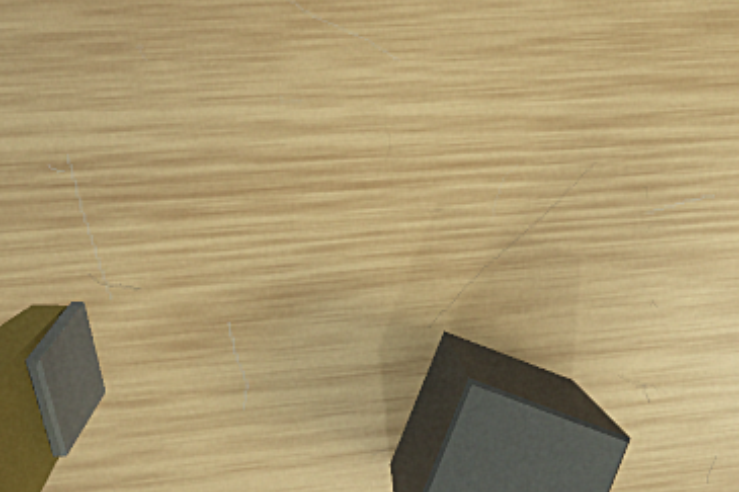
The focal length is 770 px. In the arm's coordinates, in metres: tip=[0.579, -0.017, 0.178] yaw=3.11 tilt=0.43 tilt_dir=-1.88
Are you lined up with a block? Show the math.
Block: at (503, 468)
Spot straight below the gripper: (403, 257)
Gap right in the image ≈ 0.020 m
Gap up in the image ≈ -0.042 m
Image right, in the arm's axes = (cos(yaw), sin(yaw)) = (cos(3.11), sin(3.11)) = (-1.000, 0.032)
Image up, in the arm's axes = (-sin(yaw), cos(yaw)) = (-0.032, -1.000)
Move = gap right · image right + gap up · image up = 0.020 · (-1.000, 0.032) + (-0.042) · (-0.032, -1.000) = (-0.019, 0.043) m
Goal = tip + move = (0.579, -0.017) + (-0.019, 0.043) = (0.560, 0.026) m
Length of the move = √((-0.019)² + 0.043²) = 0.047 m
Lined up (within 0.02 m)? 0.047 ≥ 0.02, so no
